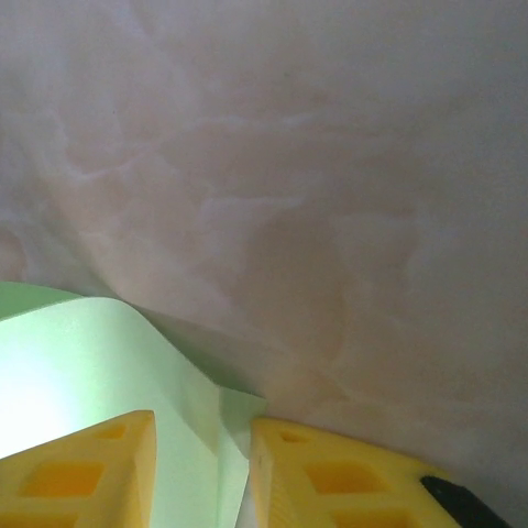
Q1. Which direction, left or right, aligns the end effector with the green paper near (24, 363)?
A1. left

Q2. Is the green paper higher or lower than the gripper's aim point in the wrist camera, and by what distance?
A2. up by 0.9cm

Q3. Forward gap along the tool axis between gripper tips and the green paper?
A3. 1.3cm

